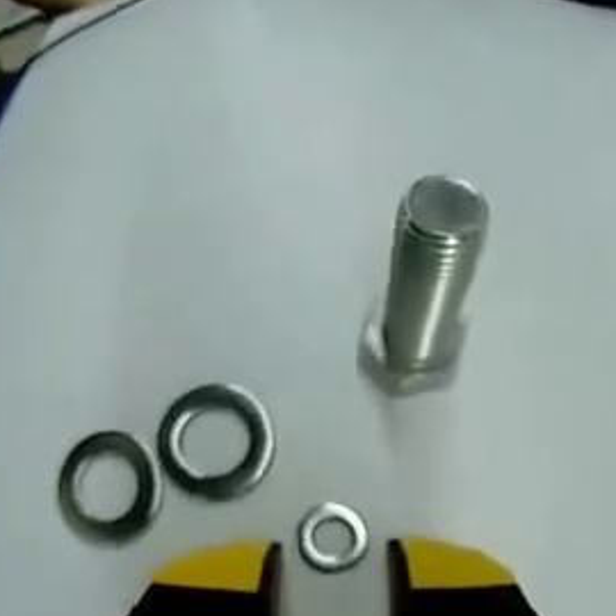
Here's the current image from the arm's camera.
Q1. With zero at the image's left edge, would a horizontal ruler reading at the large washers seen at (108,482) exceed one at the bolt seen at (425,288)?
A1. no

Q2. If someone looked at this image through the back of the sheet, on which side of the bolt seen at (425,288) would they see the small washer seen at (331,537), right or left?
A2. right

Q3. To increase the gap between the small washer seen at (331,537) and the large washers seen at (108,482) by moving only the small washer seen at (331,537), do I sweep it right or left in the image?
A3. right

